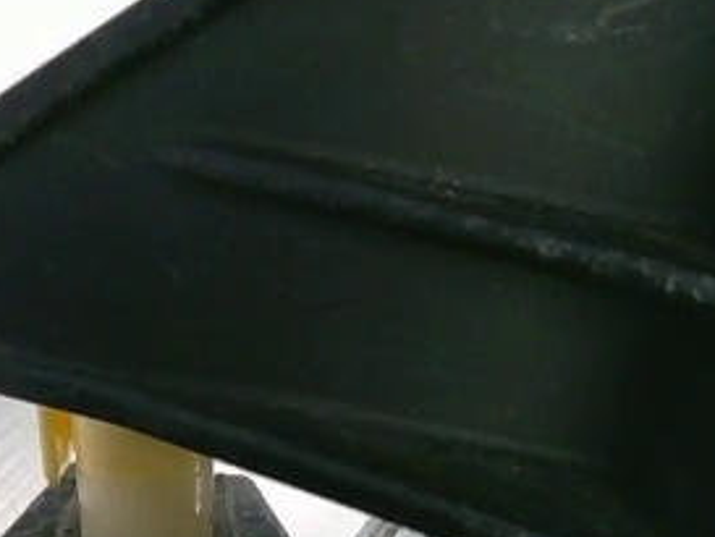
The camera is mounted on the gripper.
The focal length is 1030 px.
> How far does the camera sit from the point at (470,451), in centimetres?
Estimated at 8.9 centimetres.
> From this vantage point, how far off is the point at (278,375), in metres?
It's about 0.090 metres away.
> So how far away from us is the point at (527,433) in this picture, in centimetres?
The camera is 9.0 centimetres from the point at (527,433).
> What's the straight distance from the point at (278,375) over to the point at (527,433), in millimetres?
I'd say 22 millimetres.
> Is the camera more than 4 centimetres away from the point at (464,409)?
yes
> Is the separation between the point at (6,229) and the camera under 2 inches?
no
